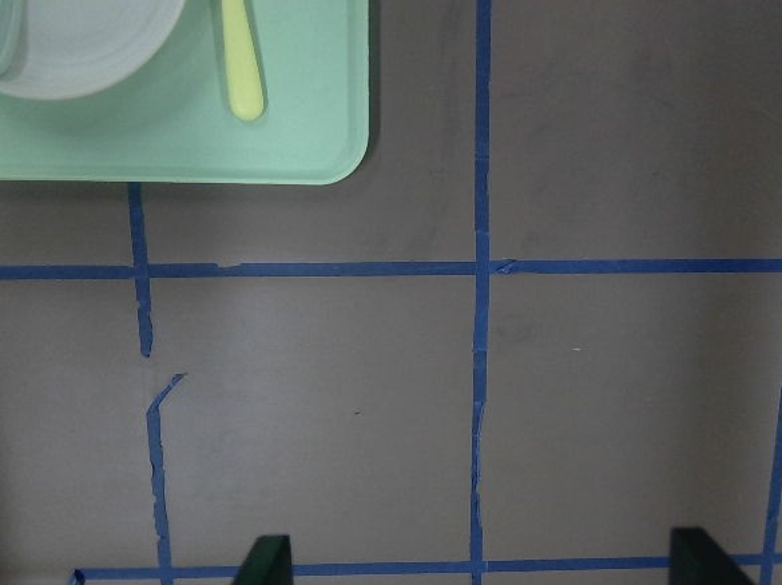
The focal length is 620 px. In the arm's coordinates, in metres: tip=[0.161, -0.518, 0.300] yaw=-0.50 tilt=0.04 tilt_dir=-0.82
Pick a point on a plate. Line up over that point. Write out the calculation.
Plate: at (82, 47)
Spot straight below the gripper: (434, 354)
Gap right in the image: about -0.226 m
Gap up in the image: about 0.214 m
Image right, in the arm's axes = (cos(yaw), sin(yaw)) = (cos(-0.50), sin(-0.50)) = (0.878, -0.479)
Image up, in the arm's axes = (-sin(yaw), cos(yaw)) = (0.479, 0.878)
Move = gap right * image right + gap up * image up = -0.226 * (0.878, -0.479) + 0.214 * (0.479, 0.878) = (-0.096, 0.296) m
Target = tip + move = (0.161, -0.518) + (-0.096, 0.296) = (0.065, -0.222) m
Length of the move = sqrt((-0.096)^2 + 0.296^2) = 0.311 m
Lined up before the move (within 0.02 m)? 0.311 >= 0.02, so no
